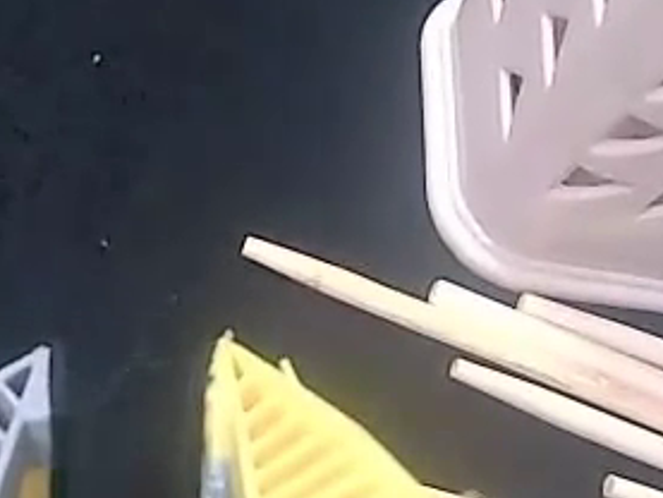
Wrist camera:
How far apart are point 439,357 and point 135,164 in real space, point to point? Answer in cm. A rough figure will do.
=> 7
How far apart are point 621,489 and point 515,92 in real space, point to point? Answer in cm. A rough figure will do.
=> 7
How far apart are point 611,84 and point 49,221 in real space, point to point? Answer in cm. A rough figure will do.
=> 10
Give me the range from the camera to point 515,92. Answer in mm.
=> 203
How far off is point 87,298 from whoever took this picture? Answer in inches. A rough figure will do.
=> 7
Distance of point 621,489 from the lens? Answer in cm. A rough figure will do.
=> 20
